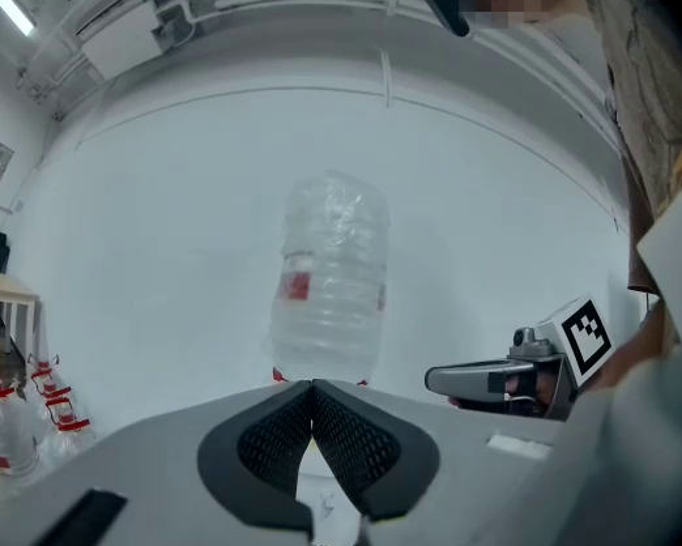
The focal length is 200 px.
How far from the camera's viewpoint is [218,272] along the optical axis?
1.984 ft

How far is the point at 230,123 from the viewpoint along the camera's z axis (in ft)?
2.465

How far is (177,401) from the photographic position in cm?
49.1

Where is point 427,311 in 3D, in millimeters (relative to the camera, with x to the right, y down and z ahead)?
(296, 128, 645)

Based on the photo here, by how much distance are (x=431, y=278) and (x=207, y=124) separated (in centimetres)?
128.0

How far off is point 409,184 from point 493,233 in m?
0.411

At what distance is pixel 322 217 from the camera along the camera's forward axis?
1.259 ft

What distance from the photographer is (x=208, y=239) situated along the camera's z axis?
625 millimetres

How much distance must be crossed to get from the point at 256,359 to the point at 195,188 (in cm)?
74.0

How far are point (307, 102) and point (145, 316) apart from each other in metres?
1.236

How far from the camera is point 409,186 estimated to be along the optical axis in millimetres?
740

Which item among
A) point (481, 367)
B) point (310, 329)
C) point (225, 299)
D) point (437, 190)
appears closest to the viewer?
point (481, 367)

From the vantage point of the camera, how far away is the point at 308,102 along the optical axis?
81.0 centimetres

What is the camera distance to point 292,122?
0.770 m

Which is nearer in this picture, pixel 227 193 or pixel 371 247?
pixel 371 247

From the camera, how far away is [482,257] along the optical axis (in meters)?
0.708

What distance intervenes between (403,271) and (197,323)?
0.733m

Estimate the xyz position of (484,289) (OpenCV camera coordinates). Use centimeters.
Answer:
(54.8, 5.9, 68.3)

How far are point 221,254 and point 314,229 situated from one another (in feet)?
1.438

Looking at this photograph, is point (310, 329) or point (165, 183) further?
point (165, 183)

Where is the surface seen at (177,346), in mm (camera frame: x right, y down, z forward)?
(-582, 268, 535)

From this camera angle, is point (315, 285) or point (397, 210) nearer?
point (315, 285)

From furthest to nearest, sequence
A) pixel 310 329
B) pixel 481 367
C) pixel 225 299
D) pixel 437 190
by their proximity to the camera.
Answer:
pixel 437 190, pixel 225 299, pixel 310 329, pixel 481 367
